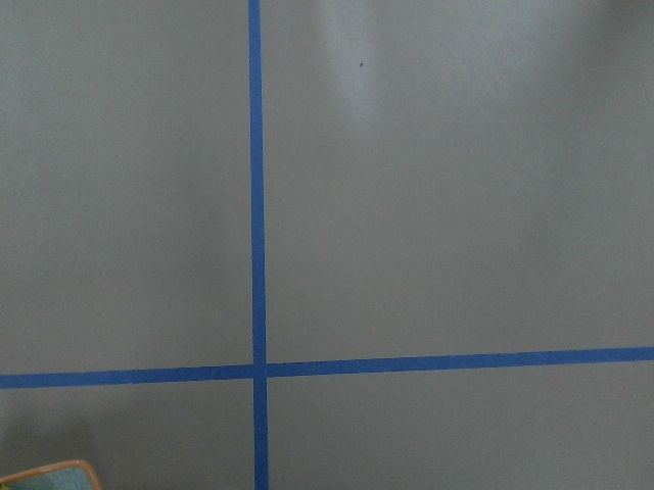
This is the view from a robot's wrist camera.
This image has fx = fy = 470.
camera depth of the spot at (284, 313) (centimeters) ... 36.4
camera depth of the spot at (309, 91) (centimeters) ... 39.8
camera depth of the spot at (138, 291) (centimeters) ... 36.8
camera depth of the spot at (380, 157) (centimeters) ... 38.7
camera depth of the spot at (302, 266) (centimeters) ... 37.1
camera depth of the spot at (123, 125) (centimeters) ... 39.3
